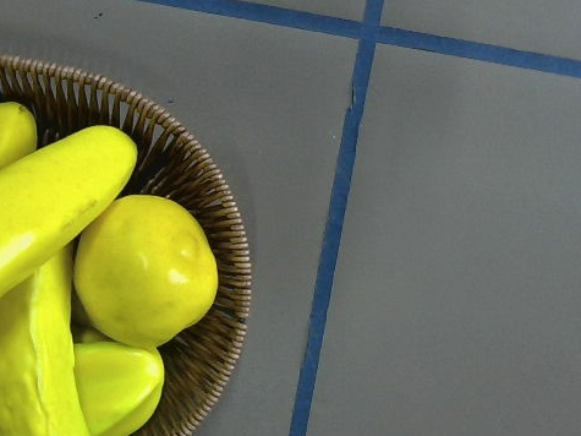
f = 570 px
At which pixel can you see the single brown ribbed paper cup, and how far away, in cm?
I don't see a single brown ribbed paper cup.
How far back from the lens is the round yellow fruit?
Approximately 26.2 centimeters.
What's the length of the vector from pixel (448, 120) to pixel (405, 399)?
roughly 17.3 centimeters
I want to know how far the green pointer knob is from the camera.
I can't tell, because I don't see any green pointer knob.
